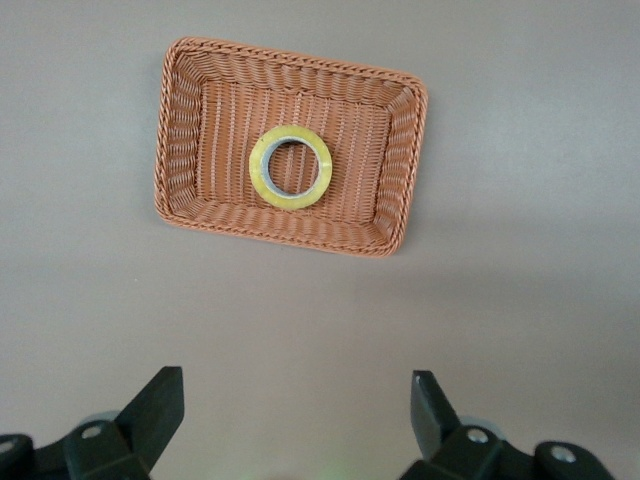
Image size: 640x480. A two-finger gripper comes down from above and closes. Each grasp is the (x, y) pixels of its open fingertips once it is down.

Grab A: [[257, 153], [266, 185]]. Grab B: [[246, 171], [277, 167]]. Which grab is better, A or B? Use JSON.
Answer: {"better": "B", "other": "too_narrow"}

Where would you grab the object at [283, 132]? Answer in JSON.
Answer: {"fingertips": [[291, 185], [291, 214]]}

